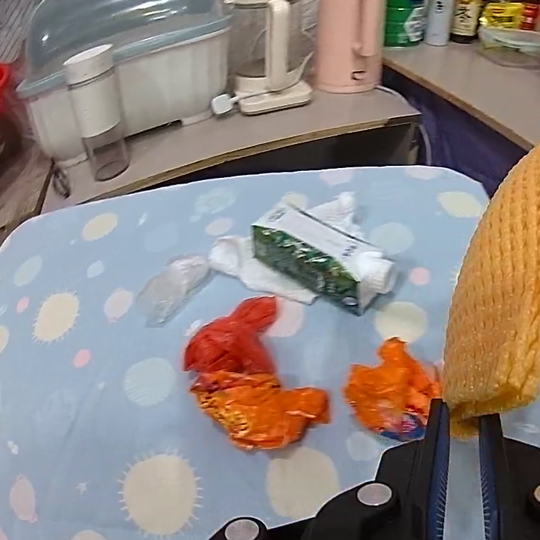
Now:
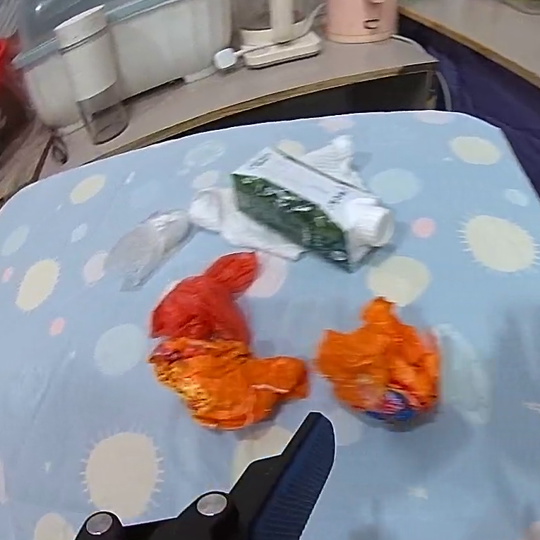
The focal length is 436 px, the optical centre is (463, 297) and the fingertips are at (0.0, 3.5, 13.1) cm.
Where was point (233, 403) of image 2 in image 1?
[269, 427]
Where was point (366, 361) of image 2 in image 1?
[390, 388]
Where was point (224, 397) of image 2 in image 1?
[262, 422]
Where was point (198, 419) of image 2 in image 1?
[236, 442]
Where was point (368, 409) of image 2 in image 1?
[386, 430]
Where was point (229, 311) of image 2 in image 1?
[257, 348]
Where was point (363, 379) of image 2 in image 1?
[385, 404]
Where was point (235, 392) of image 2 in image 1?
[271, 418]
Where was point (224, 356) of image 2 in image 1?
[260, 387]
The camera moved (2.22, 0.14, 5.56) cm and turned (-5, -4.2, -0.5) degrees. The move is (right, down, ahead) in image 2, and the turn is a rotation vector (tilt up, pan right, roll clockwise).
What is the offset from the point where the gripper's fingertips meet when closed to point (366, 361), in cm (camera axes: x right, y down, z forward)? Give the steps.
Same point in image 1: (390, 388)
Lens distortion: small
With the camera's turn undone = (390, 388) rotated by (5, 4.2, 0.5) degrees = (423, 348)
Disparity in x = 423 − 366 = 57 px
Pixels from centre = 423 − 463 = -40 px
Depth = (focal length × move right − pixels from centre × move ahead) / disparity = (436 × 2.22 − (-40) × 5.56) / 57 = (967.92 − (-222.4)) / 57 = 1190.32 / 57 = 20.9 cm
Right of the camera ≈ -4.8 cm
Down from the camera ≈ 3.1 cm
Offset = (right, down, depth) − fingertips = (-4.8, 3.1, 20.9) − (0.0, 3.5, 13.1) = (-4.8, -0.4, 7.8) cm
Is that point where the fingertips would close? no
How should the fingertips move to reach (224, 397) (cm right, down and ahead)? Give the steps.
Same point in image 1: (262, 422)
Lens distortion: too large to triangulate
Depth by eye ≈ 21.5 cm
Right of the camera ≈ -13.5 cm
Down from the camera ≈ 5.7 cm
Offset = (right, down, depth) − fingertips = (-13.5, 5.7, 21.5) − (0.0, 3.5, 13.1) = (-13.5, 2.2, 8.4) cm
Is that point where the fingertips would close? no
